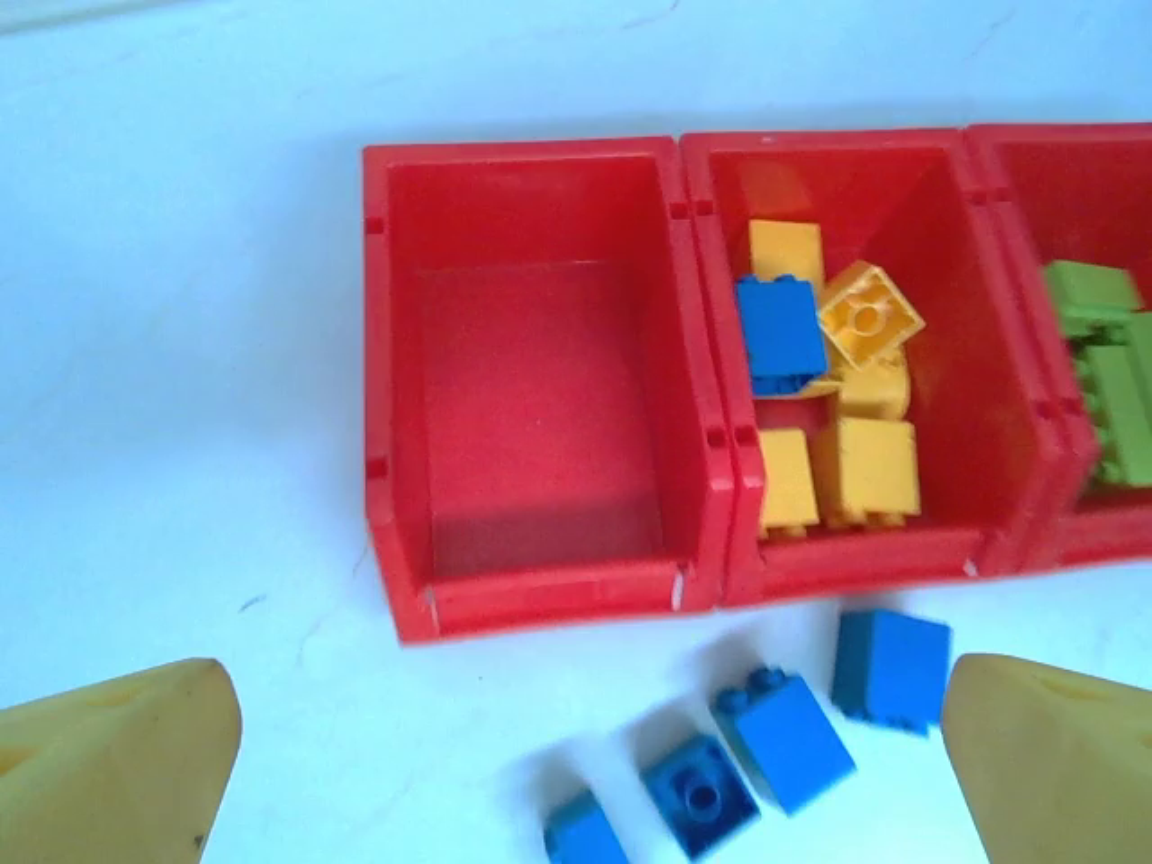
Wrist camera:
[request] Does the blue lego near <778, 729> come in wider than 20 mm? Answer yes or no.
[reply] yes
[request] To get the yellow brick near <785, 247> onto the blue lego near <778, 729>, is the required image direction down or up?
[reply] down
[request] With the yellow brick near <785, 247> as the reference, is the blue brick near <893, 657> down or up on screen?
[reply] down
